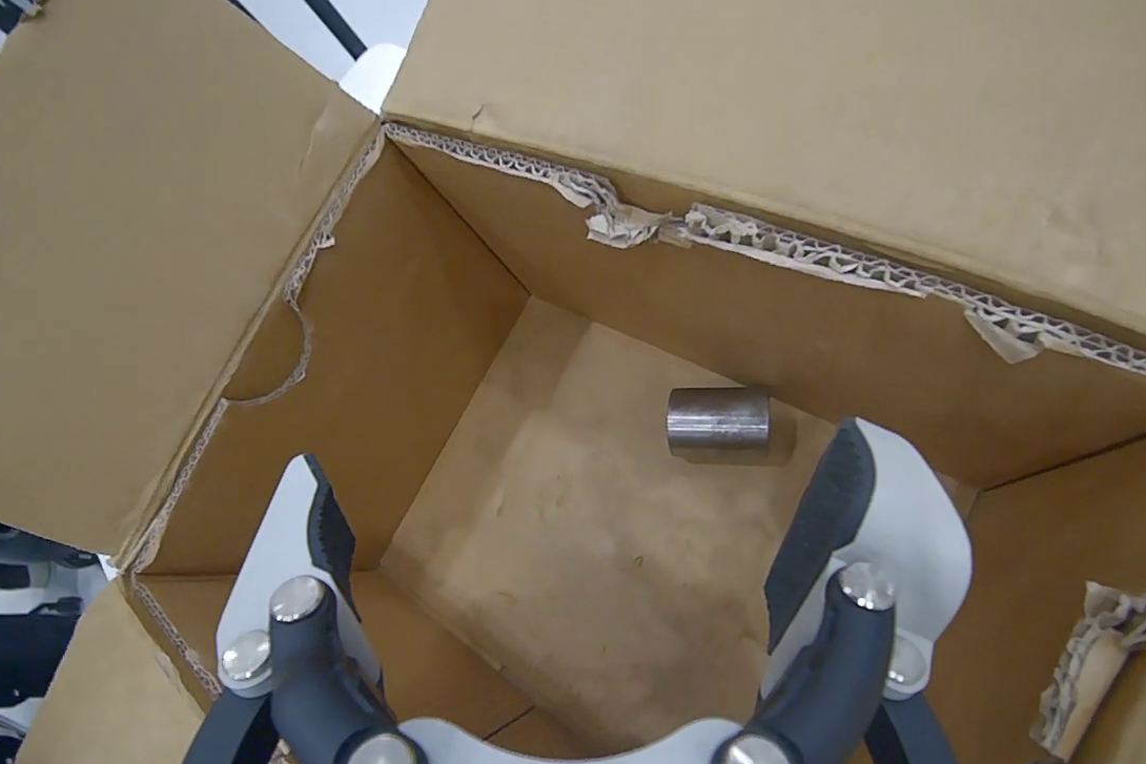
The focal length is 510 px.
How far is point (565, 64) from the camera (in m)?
0.173
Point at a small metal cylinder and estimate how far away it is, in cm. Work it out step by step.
Position in the image: (721, 421)
Edge pixels: (667, 424), (772, 424)
Size in the image = 772 - 667 = 105 px
Actual size ≈ 5.2 cm
Depth = focal length × actual size / size in the image = 510 × 5.2 / 105 = 25.3 cm
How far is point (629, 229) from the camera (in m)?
0.179
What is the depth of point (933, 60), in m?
0.128
